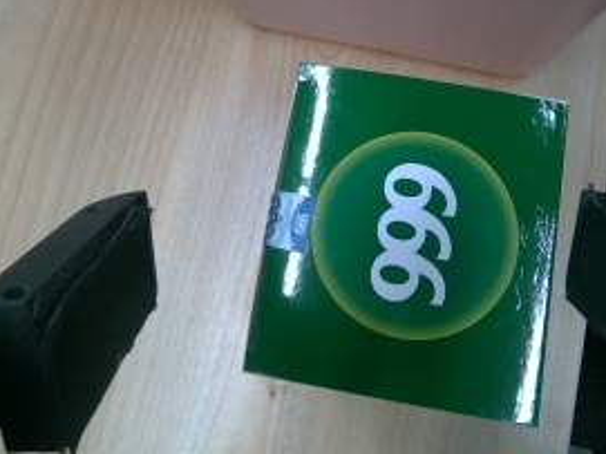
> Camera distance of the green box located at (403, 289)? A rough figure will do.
Depth: 13 cm.
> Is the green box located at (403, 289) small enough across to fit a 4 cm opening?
No.
